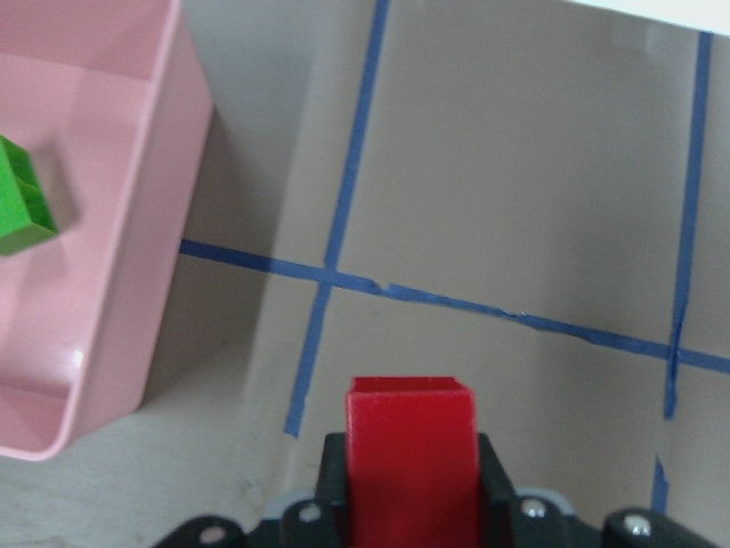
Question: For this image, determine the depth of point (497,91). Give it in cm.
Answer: 37.5 centimetres

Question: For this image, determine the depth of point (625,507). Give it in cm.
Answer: 33.4 centimetres

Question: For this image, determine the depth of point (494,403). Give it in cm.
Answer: 34.2 centimetres

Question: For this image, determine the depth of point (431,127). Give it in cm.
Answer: 37.0 centimetres

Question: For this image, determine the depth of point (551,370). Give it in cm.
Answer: 34.6 centimetres

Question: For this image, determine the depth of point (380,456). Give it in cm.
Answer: 12.1 centimetres

